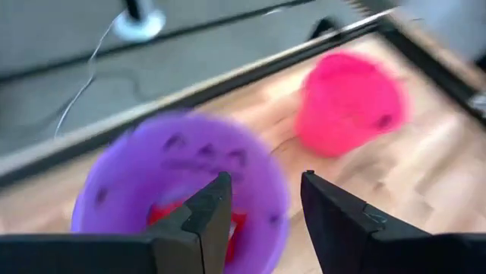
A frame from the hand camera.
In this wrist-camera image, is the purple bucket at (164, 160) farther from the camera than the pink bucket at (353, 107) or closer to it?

closer

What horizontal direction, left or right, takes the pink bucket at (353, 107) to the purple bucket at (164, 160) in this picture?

left

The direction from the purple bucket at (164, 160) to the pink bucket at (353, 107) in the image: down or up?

up

